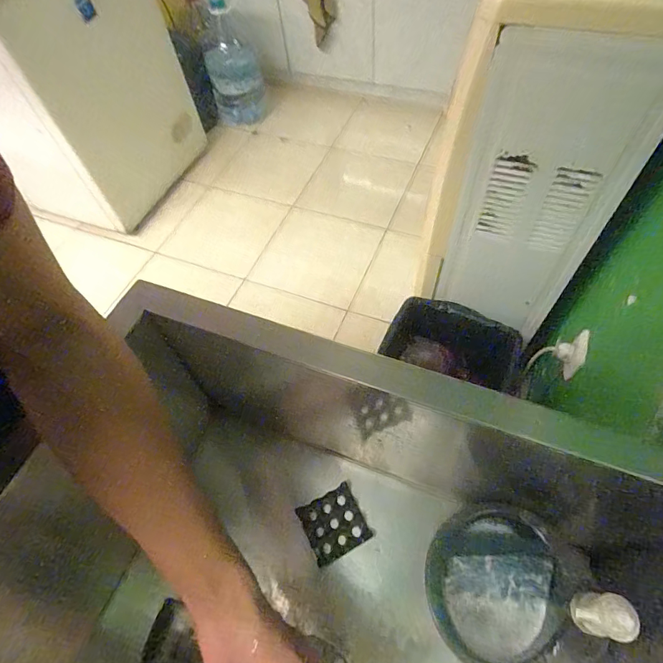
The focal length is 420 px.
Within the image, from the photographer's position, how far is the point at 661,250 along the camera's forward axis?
2.362ft

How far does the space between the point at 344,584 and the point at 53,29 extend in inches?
69.85

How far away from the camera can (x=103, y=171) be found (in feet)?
5.401

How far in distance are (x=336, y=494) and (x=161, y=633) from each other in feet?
0.791

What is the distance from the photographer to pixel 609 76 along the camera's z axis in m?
0.556

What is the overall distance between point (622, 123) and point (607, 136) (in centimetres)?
2.2

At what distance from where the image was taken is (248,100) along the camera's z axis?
6.428 feet

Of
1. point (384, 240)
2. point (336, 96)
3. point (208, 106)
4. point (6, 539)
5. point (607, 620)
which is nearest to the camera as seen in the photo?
point (607, 620)

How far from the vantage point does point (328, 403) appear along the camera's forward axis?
1.906 ft

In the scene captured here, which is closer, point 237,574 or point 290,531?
point 237,574

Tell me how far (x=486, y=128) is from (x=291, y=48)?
1.828m

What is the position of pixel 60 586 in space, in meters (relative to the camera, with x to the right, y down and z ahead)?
(-0.324, 0.304, 0.504)

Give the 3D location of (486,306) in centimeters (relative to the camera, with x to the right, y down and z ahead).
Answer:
(36.7, -5.8, 100.0)

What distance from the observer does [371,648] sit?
0.457 m

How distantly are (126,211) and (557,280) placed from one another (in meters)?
1.631

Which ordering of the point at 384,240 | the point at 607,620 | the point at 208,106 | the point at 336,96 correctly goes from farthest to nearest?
the point at 336,96, the point at 208,106, the point at 384,240, the point at 607,620

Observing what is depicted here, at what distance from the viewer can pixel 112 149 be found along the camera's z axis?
159.7cm

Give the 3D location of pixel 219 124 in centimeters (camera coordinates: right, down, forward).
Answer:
(-53.5, -99.1, 201.5)

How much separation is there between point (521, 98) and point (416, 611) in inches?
28.56

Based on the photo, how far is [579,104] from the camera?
1.982 feet

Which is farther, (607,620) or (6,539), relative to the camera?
(6,539)

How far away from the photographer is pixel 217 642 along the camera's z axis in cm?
33.6

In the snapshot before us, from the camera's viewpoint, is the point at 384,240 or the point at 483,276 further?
the point at 384,240
